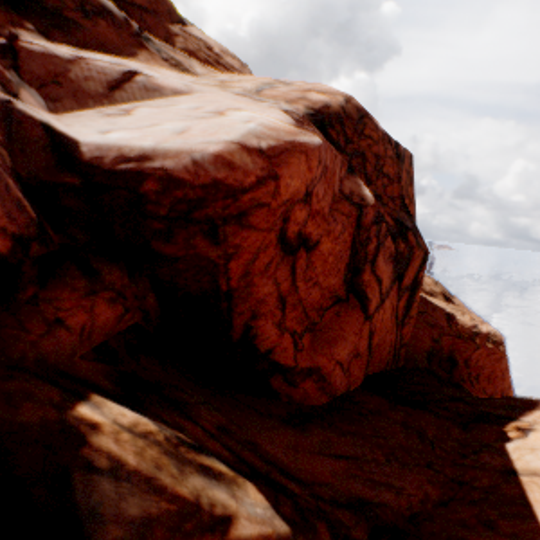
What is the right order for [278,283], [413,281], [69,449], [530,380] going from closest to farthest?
[69,449], [278,283], [413,281], [530,380]

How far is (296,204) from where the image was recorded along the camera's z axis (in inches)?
445

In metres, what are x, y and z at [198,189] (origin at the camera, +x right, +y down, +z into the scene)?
(-1.13, -1.28, 9.92)

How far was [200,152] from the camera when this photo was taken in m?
10.1

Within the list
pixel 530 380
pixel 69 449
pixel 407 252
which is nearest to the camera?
pixel 69 449

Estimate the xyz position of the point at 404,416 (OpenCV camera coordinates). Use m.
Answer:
(3.06, 3.34, 12.54)

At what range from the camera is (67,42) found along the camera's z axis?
15278 millimetres

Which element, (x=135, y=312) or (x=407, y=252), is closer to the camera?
(x=135, y=312)

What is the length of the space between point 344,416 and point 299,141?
5656 millimetres

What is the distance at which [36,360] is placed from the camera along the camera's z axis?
319 inches

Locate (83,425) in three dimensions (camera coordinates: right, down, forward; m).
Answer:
(-2.21, 1.89, 6.94)

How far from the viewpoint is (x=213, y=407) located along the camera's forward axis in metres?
10.2

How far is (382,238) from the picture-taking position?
49.7ft

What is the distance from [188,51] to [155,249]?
2045 centimetres

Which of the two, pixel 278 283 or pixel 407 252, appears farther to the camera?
pixel 407 252

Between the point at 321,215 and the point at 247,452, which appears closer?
the point at 247,452

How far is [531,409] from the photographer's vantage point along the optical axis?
13.3 metres

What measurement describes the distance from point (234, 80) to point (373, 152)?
4967 mm

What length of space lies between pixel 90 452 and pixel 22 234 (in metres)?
3.70

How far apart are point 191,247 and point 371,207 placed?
6027mm

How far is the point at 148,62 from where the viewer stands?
17185 mm

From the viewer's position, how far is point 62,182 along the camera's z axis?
10.4 m

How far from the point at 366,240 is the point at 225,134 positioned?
208 inches
